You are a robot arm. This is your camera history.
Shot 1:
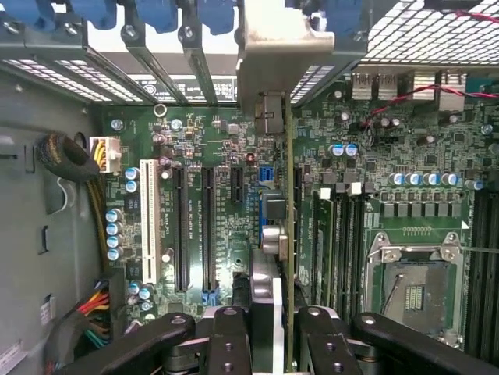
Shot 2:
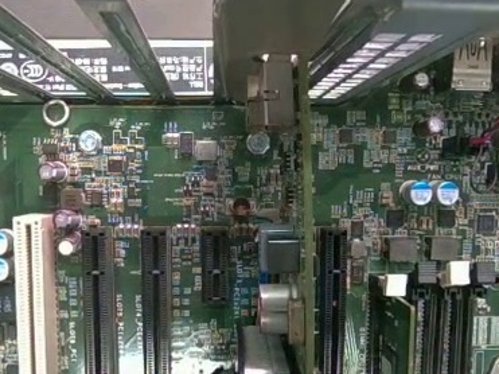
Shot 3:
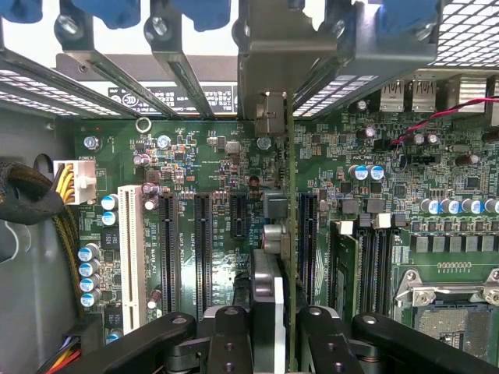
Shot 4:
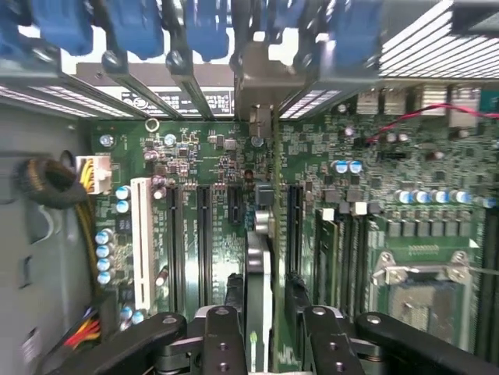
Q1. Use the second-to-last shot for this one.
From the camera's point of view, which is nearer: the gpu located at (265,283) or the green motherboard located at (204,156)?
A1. the gpu

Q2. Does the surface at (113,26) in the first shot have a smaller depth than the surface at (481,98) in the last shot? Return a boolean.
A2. true

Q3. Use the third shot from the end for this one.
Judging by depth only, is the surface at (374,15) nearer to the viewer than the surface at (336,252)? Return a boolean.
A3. true

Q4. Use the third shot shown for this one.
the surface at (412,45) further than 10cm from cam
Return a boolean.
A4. false

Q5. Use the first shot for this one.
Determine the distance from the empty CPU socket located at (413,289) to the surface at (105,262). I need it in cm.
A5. 23.1cm

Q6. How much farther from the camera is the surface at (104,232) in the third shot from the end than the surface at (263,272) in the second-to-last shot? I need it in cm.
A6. 5.9cm

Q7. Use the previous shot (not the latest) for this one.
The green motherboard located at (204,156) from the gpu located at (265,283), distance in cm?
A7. 9.0cm

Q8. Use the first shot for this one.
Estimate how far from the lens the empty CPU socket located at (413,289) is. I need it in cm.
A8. 23.3cm

